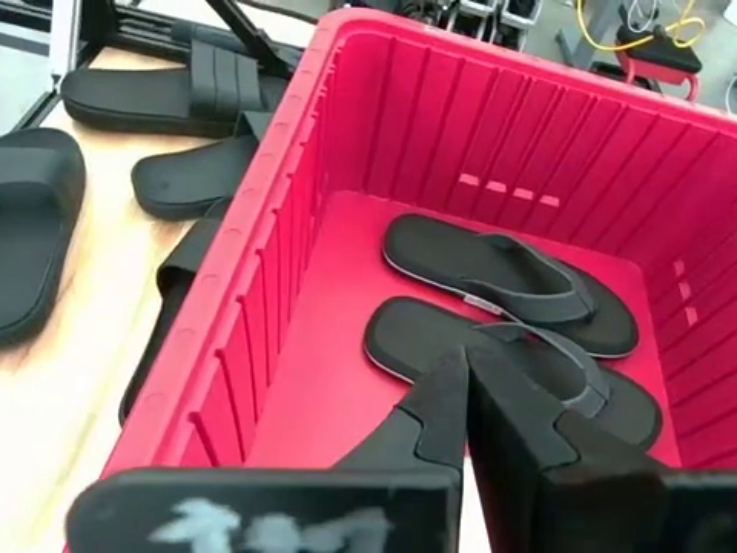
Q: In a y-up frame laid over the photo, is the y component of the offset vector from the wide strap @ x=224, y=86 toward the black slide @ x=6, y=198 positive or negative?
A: negative
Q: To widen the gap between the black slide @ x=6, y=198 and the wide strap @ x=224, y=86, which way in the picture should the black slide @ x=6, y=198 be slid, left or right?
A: left
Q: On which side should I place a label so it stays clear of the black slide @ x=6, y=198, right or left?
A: right
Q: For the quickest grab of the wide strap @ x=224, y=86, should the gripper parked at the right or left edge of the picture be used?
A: left
